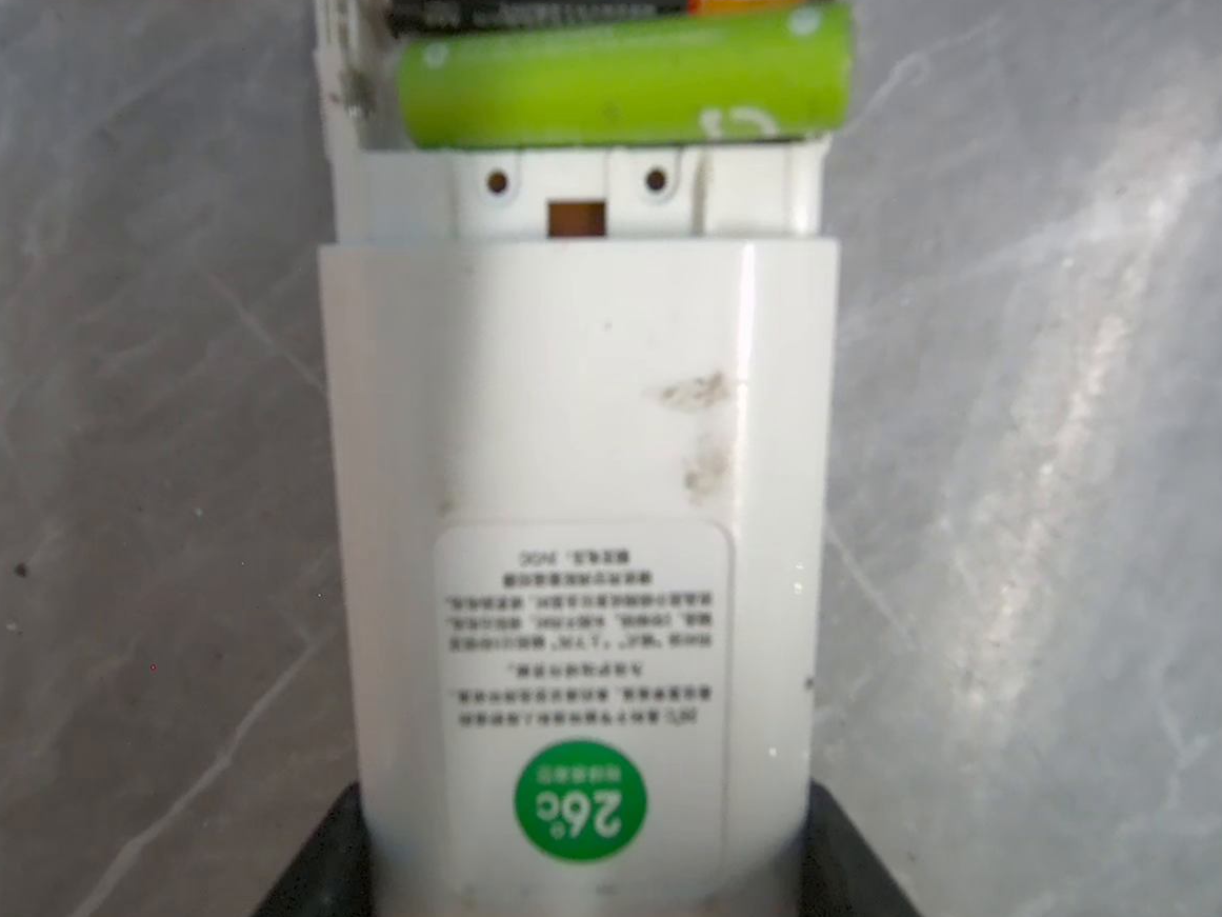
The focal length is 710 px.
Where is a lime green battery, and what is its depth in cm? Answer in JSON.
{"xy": [679, 79], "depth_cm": 6.9}
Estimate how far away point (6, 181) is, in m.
0.10
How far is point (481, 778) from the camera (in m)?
0.08
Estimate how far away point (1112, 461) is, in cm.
8.3
